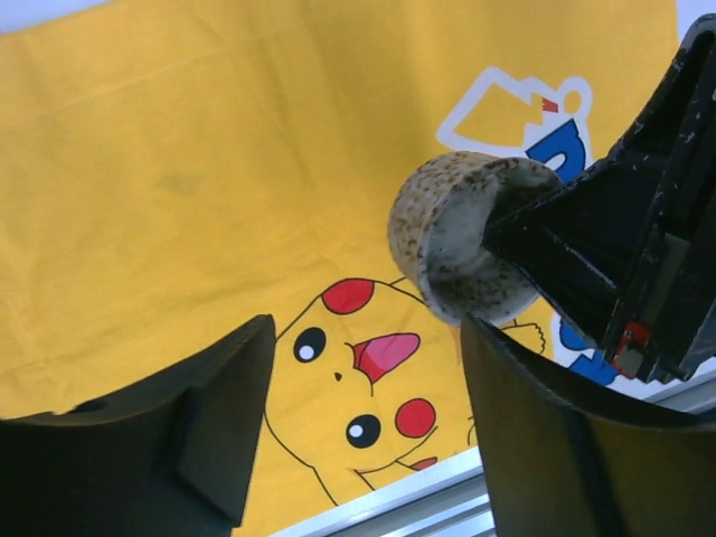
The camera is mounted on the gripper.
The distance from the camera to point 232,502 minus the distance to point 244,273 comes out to -0.20 meters.
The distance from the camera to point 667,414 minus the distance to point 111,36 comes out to -0.19 meters.
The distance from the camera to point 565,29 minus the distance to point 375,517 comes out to -0.07 meters.
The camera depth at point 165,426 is 0.07 meters.
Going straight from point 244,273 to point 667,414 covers 0.27 meters.
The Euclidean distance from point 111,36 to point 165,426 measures 0.27 meters.
